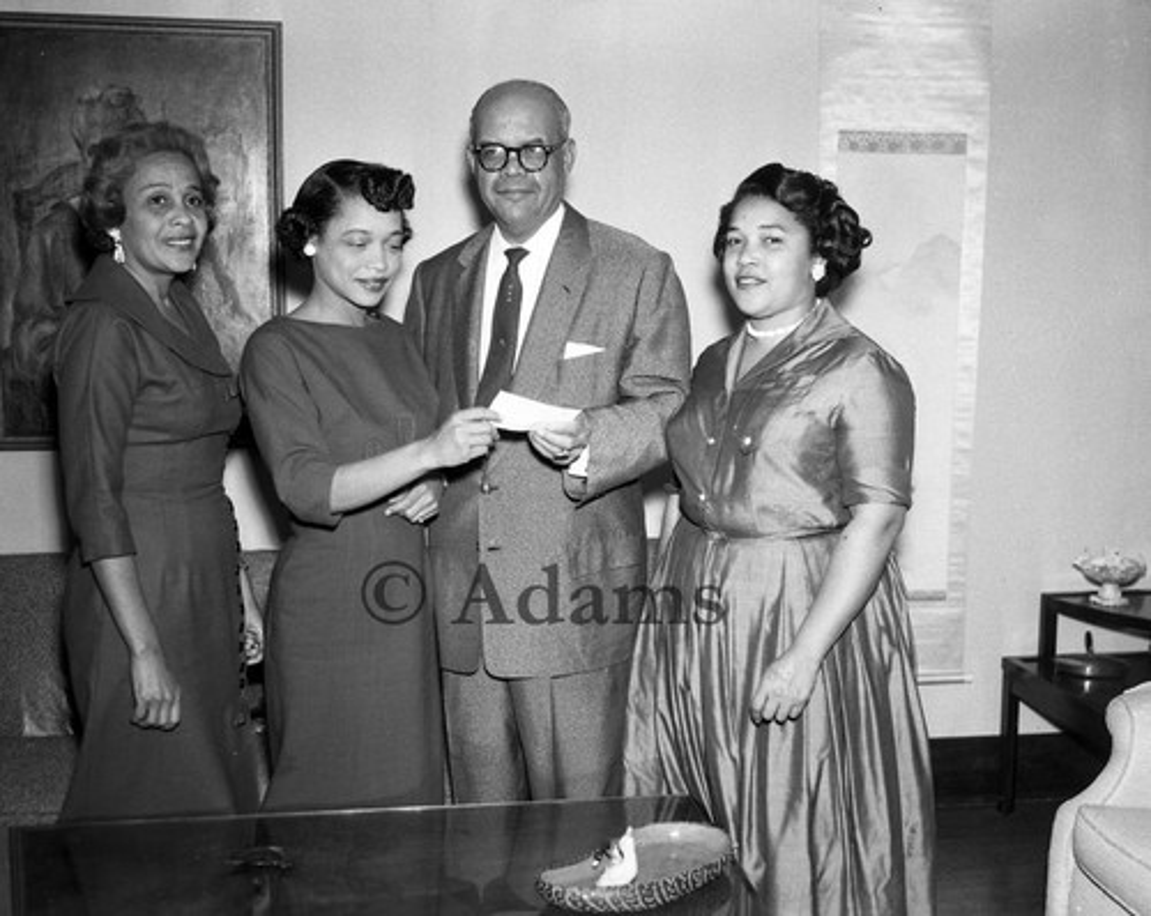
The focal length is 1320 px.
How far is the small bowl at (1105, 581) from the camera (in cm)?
397.1
